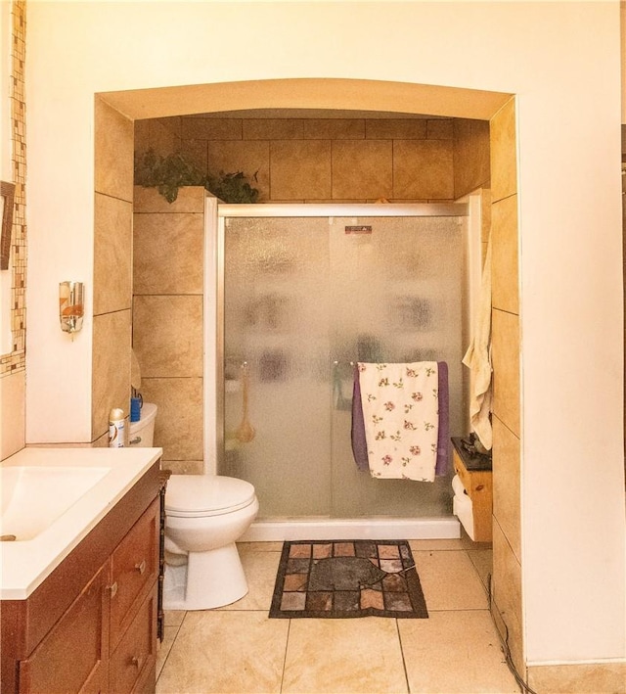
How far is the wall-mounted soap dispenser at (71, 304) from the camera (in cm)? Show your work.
Edges: (71, 281), (71, 334)
Actual size ~ 16.8 cm
Size in the image = 334 - 281 = 53 px
Focal length ~ 560 px
Depth = focal length * actual size / size in the image = 560 * 16.8 / 53 = 177.5 cm
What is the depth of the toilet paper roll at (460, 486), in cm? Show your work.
Edges: (455, 474), (463, 494)
Actual size ~ 10.4 cm
Size in the image = sqrt((463 - 455)**2 + (494 - 474)**2) = 22 px
Depth = focal length * actual size / size in the image = 560 * 10.4 / 22 = 264.7 cm
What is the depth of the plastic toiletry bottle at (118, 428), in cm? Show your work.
Edges: (117, 407), (116, 448)
Actual size ~ 13.6 cm
Size in the image = sqrt((117 - 116)**2 + (448 - 407)**2) = 41 px
Depth = focal length * actual size / size in the image = 560 * 13.6 / 41 = 185.8 cm
